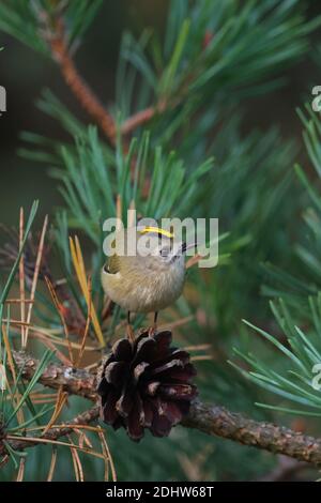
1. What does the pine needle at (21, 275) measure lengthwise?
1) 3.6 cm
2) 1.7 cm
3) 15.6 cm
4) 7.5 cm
4)
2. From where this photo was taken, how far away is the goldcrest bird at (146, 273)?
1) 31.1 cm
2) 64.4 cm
2)
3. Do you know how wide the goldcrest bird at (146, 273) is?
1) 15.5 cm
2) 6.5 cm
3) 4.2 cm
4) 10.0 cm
3)
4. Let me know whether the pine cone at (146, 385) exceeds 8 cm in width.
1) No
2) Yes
1)
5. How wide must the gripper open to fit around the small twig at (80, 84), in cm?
1.0 cm
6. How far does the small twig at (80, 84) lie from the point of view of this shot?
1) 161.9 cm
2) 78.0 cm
2)
